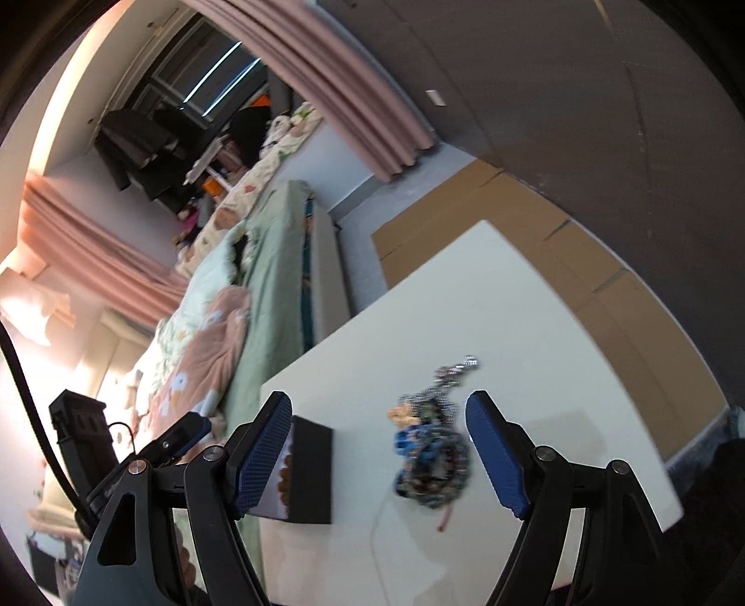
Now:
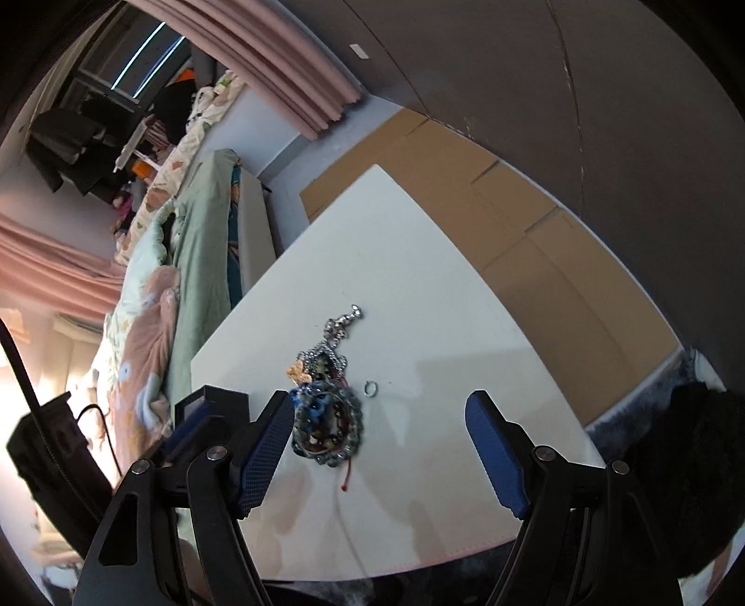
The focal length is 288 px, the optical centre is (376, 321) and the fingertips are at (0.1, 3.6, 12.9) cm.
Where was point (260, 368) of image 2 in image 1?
[348, 403]
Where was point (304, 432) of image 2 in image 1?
[412, 473]
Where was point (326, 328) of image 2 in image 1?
[438, 374]
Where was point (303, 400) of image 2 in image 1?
[419, 443]
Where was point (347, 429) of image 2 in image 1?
[453, 473]
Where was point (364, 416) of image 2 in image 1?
[471, 462]
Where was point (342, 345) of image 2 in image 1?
[454, 392]
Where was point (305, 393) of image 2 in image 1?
[420, 436]
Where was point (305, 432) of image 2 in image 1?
[413, 474]
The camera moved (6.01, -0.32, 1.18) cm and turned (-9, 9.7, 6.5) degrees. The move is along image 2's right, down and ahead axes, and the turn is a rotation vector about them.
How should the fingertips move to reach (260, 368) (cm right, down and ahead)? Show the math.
Same point in image 1: (348, 403)
Lens distortion: too large to triangulate
Depth by eye ~ 30.9 cm
Right of the camera ~ -13.4 cm
Down from the camera ~ 5.5 cm
From the fingertips = (right, down, depth) - fingertips = (-13.4, 5.5, 30.9) - (0.1, 3.6, 12.9) = (-13.5, 1.9, 18.0) cm
Between the fingers? no
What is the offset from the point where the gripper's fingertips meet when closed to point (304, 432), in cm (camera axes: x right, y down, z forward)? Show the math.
Same point in image 1: (412, 473)
Lens distortion: too large to triangulate
Depth by eye ~ 21.2 cm
Right of the camera ~ -5.7 cm
Down from the camera ~ 8.9 cm
From the fingertips = (right, down, depth) - fingertips = (-5.7, 8.9, 21.2) - (0.1, 3.6, 12.9) = (-5.8, 5.3, 8.3) cm
Between the fingers? no
